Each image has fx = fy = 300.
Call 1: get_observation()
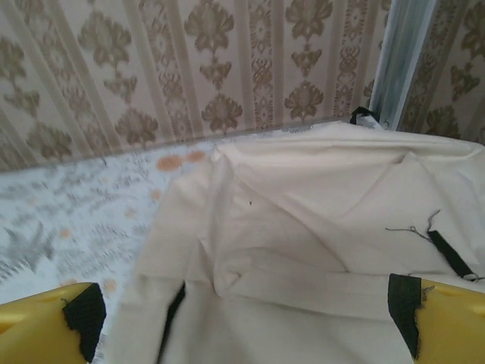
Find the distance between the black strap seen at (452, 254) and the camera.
26.7 centimetres from the camera.
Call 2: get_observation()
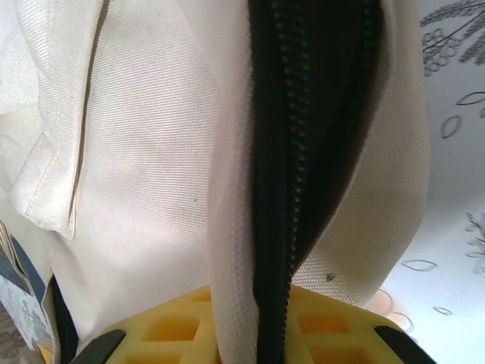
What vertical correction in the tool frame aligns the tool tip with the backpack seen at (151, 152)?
That's 2.5 centimetres up, gripper frame.
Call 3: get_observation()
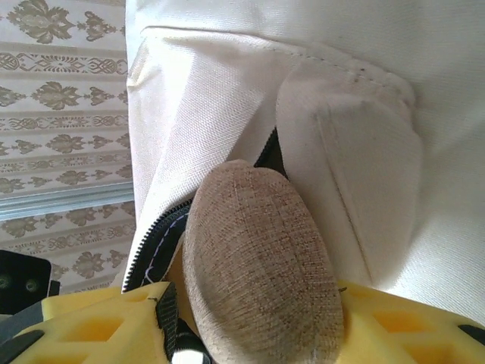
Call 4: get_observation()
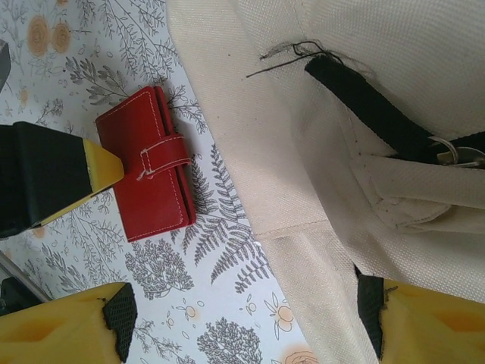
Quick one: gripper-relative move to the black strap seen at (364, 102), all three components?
3.7 centimetres to the right, 5.5 centimetres up and 2.7 centimetres forward to reach the black strap seen at (364, 102).
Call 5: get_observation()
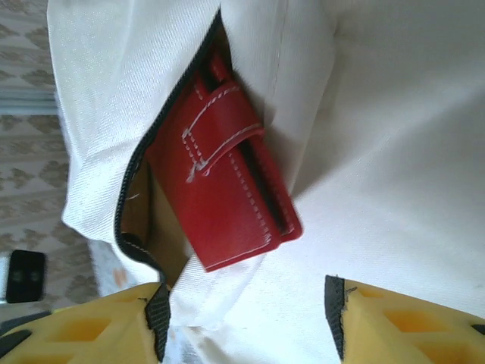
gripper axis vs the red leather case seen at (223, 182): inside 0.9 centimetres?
no
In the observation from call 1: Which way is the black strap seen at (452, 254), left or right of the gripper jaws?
Right!
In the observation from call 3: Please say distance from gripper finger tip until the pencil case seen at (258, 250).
3.0 centimetres, roughly.
